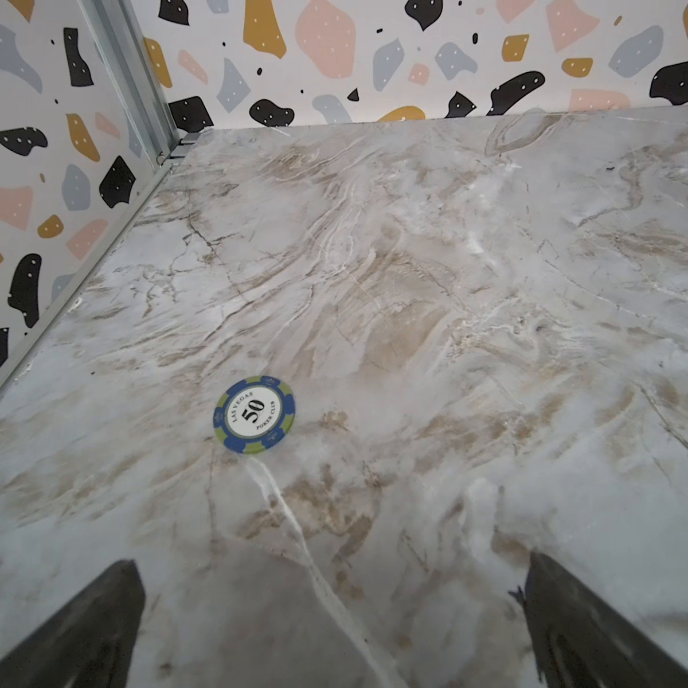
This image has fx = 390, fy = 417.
### What's the distance between the gripper's fingertips and the poker chip? Roughly is fine.
10 centimeters

